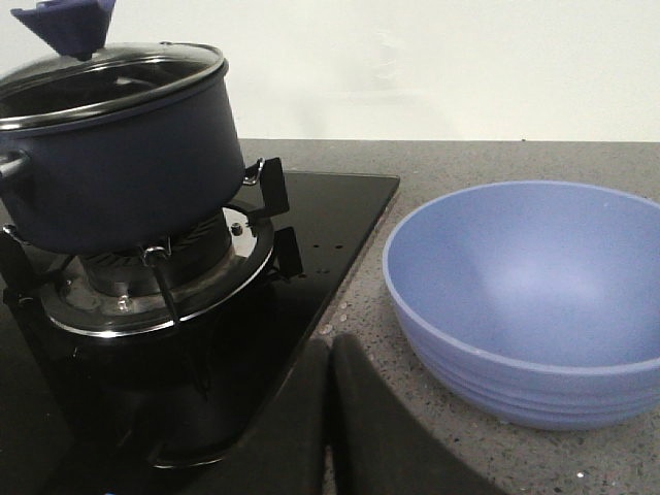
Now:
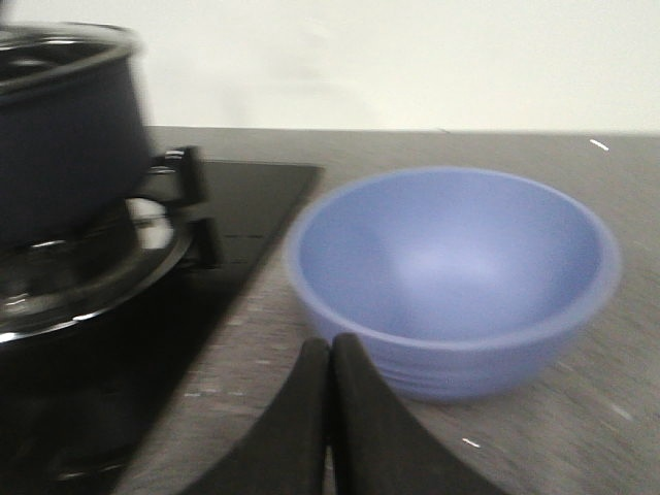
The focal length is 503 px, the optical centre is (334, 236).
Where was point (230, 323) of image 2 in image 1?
[321, 331]
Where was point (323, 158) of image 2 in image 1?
[400, 169]
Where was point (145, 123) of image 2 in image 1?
[239, 135]
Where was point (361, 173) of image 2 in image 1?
[441, 185]
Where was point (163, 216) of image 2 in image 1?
[246, 225]
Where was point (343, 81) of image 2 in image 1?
[422, 92]
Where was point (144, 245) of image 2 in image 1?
[232, 253]
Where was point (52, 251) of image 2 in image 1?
[152, 256]
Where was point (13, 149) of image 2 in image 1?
[126, 160]
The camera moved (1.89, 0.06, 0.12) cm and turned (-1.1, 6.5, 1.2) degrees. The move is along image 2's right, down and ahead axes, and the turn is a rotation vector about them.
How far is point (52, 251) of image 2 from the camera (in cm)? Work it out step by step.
In image 1: (152, 256)
Lens distortion: small
With the camera's turn undone = (152, 256) rotated by (1.1, -6.5, -1.2) degrees = (85, 252)
Disparity in x = 85 - 52 = 33 px
Pixels from centre = 85 - 334 = -249 px
Depth = (focal length × move right - pixels from centre × move ahead) / disparity = (503 × 1.89 - (-249) × 0.12) / 33 = (950.67 - (-29.88)) / 33 = 980.55 / 33 = 29.7 cm
